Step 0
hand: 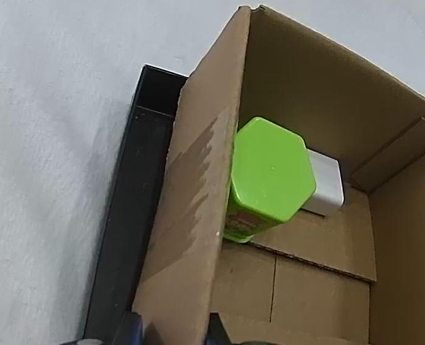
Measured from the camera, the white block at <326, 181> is 0.268 metres away.
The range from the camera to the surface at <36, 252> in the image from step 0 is 0.208 metres.
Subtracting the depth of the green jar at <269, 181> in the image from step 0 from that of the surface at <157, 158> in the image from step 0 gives 0.051 metres.
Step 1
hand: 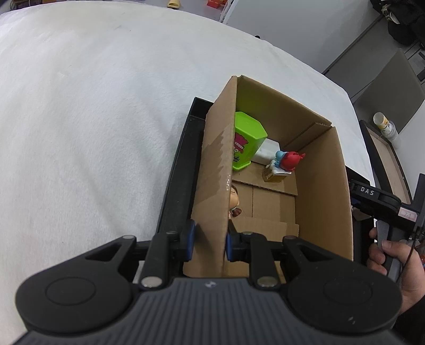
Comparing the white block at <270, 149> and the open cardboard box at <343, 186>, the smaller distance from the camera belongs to the open cardboard box.
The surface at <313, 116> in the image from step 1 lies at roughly 0.214 metres from the camera.
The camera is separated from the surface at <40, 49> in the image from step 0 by 0.272 metres.
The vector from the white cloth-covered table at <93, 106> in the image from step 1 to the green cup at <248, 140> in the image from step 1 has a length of 0.204 metres.
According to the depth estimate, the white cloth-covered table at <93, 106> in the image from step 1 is 0.219 metres from the camera.
